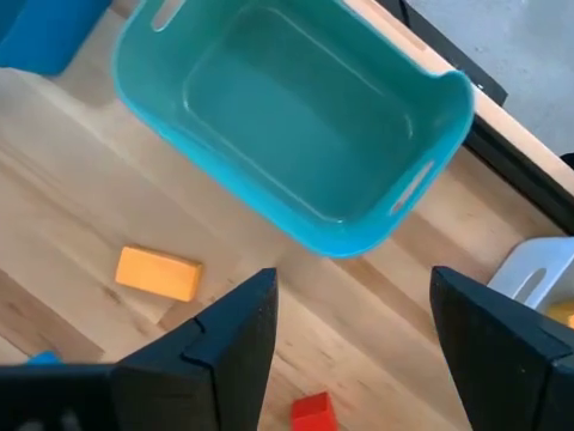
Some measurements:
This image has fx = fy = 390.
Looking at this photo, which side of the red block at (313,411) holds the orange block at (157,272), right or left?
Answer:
left
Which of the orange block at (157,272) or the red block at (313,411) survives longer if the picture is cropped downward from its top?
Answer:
the red block
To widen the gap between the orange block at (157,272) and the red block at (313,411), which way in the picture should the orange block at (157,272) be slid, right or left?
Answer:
left
